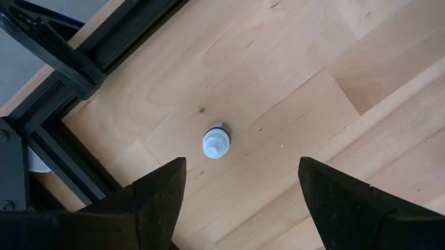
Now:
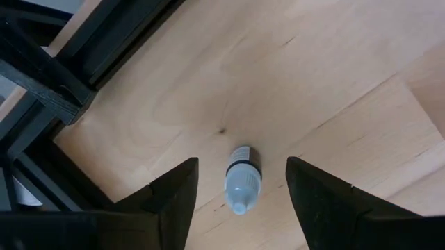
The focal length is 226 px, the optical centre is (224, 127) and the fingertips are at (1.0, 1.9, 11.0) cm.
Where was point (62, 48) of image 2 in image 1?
[82, 42]
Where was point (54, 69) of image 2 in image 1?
[76, 56]
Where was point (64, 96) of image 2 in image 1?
[83, 76]
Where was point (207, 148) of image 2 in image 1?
[190, 125]
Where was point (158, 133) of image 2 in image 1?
[151, 113]
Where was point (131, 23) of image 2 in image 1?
[136, 26]
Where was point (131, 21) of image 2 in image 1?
[136, 24]
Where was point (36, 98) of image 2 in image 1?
[59, 78]
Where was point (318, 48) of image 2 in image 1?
[271, 49]
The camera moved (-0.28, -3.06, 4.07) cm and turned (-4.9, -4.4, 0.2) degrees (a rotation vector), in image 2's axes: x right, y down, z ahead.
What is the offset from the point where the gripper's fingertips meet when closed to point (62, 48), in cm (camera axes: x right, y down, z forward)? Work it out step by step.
Same point in image 1: (82, 42)
Lens distortion: small
Corrected for the turn = (82, 42) rotated by (4.9, 4.4, -0.2) degrees = (100, 24)
Parallax in x = 100 - 62 = 38 px
Pixels from centre = 100 - 224 = -124 px
Depth = (focal length * move right - pixels from centre * move ahead) / parallax = (226 * (-0.28) - (-124) * 4.07) / 38 = (-63.28 - (-504.68)) / 38 = 441.4 / 38 = 11.6 cm
Right of the camera = (x - centre x) * depth / focal length = (62 - 224) * 11.6 / 226 = -8.3 cm
Down from the camera = (y - centre y) * depth / focal length = (48 - 127) * 11.6 / 226 = -4.1 cm
Offset = (right, down, depth) - fingertips = (-8.3, -4.1, 11.6) - (1.0, 1.9, 11.0) = (-9.3, -6.0, 0.6) cm
Would the fingertips close on that exact spot? no
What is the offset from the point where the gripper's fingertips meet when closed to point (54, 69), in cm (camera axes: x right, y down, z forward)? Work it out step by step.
Same point in image 1: (76, 56)
Lens distortion: small
Corrected for the turn = (76, 56) rotated by (4.9, 4.4, -0.2) degrees = (95, 38)
Parallax in x = 95 - 54 = 41 px
Pixels from centre = 95 - 224 = -129 px
Depth = (focal length * move right - pixels from centre * move ahead) / parallax = (226 * (-0.28) - (-129) * 4.07) / 41 = (-63.28 - (-525.03)) / 41 = 461.75 / 41 = 11.3 cm
Right of the camera = (x - centre x) * depth / focal length = (54 - 224) * 11.3 / 226 = -8.5 cm
Down from the camera = (y - centre y) * depth / focal length = (69 - 127) * 11.3 / 226 = -2.9 cm
Offset = (right, down, depth) - fingertips = (-8.5, -2.9, 11.3) - (1.0, 1.9, 11.0) = (-9.5, -4.8, 0.3) cm
Would the fingertips close on that exact spot? no
